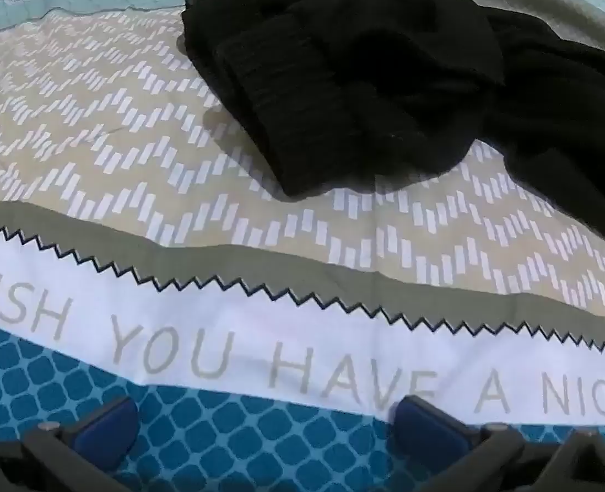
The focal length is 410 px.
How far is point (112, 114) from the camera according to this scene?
0.218 m

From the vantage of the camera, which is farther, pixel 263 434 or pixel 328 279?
pixel 328 279

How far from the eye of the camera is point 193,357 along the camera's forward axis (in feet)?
0.445

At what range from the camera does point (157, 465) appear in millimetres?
109

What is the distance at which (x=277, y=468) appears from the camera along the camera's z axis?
114 millimetres

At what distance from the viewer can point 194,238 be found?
17.0 centimetres

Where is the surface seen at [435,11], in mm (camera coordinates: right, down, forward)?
(92, -163, 240)

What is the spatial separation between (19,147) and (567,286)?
311mm

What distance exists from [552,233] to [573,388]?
0.095m

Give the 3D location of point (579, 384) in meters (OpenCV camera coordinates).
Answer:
(0.123, 0.054, 0.143)

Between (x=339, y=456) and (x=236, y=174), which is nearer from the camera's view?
(x=339, y=456)

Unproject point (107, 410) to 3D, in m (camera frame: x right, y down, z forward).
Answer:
(-0.054, 0.045, 0.099)

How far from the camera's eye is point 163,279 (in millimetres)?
154

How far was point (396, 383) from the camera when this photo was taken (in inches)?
5.50

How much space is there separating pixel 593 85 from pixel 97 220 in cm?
33.0

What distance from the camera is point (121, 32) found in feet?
0.965

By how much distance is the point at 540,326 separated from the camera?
16.0 cm

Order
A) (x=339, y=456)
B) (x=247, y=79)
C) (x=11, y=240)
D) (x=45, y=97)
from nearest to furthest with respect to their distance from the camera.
(x=339, y=456) < (x=11, y=240) < (x=247, y=79) < (x=45, y=97)

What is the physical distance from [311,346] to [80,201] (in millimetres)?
127

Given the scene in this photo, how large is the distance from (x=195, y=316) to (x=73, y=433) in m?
0.067

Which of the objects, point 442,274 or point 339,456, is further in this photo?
point 442,274

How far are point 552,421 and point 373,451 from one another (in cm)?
7.8

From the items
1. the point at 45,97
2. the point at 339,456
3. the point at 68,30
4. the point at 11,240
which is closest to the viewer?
the point at 339,456
